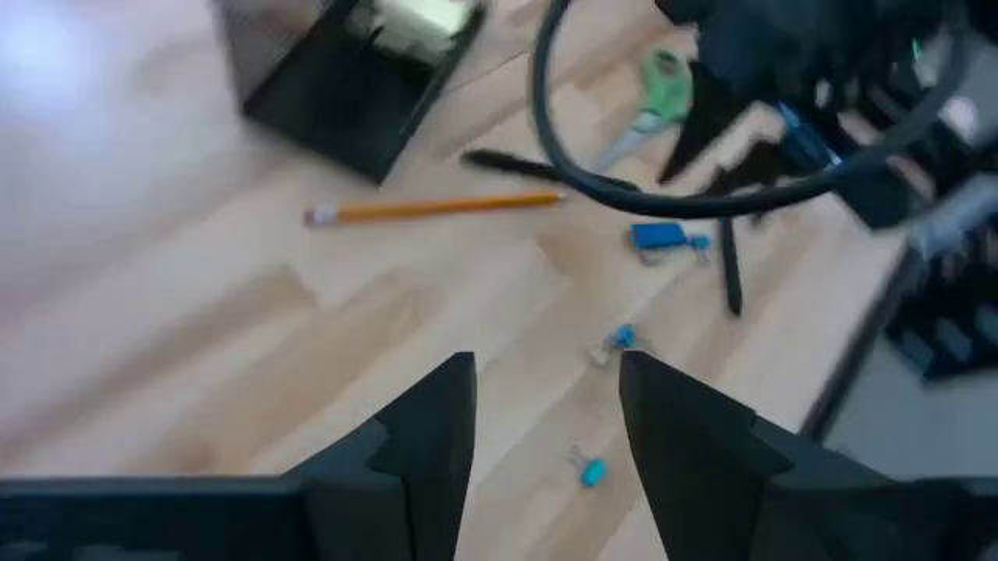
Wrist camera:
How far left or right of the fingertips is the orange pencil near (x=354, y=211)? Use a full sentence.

The lateral offset of the orange pencil near (x=354, y=211) from the gripper fingertips is 10.8 centimeters left.

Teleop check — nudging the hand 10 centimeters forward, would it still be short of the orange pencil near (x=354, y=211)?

Yes

